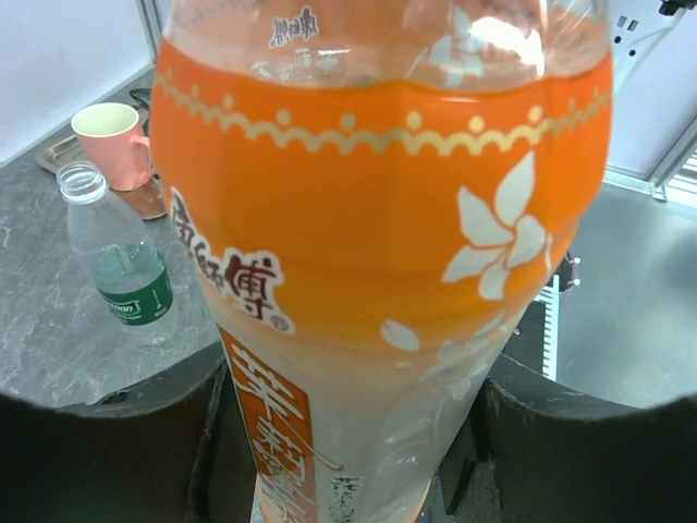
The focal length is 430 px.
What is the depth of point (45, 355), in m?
0.462
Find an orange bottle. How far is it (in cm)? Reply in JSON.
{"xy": [381, 168], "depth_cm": 4.6}
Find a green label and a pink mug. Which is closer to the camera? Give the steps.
Green label: pixel (138, 307), depth ~ 41.2 cm
Pink mug: pixel (107, 130), depth ~ 59.1 cm
Compare the depths: 41.2 < 59.1
Closer to the camera: green label
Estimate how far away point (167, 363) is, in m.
0.469
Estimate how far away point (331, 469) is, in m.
0.085
